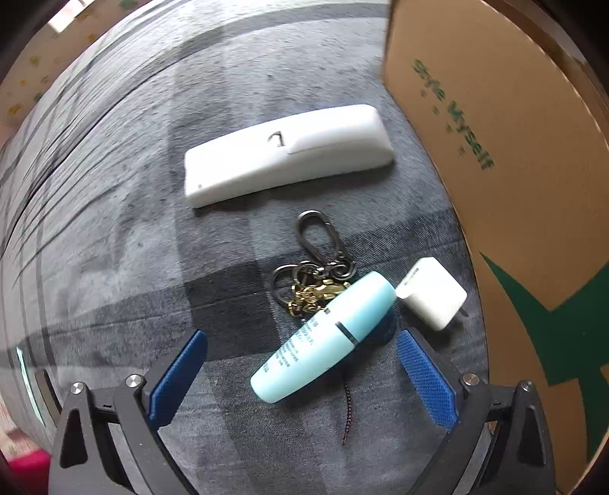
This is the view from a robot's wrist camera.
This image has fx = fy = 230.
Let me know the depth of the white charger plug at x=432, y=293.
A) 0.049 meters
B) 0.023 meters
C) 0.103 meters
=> C) 0.103 meters
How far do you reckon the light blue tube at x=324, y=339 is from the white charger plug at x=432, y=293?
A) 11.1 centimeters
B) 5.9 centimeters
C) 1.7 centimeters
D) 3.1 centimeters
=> B) 5.9 centimeters
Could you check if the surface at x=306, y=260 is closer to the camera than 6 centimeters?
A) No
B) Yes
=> A) No
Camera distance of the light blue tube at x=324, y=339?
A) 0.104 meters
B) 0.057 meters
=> A) 0.104 meters
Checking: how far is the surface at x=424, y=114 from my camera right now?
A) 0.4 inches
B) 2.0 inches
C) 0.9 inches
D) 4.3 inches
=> D) 4.3 inches
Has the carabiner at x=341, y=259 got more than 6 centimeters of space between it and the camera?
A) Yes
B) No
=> A) Yes
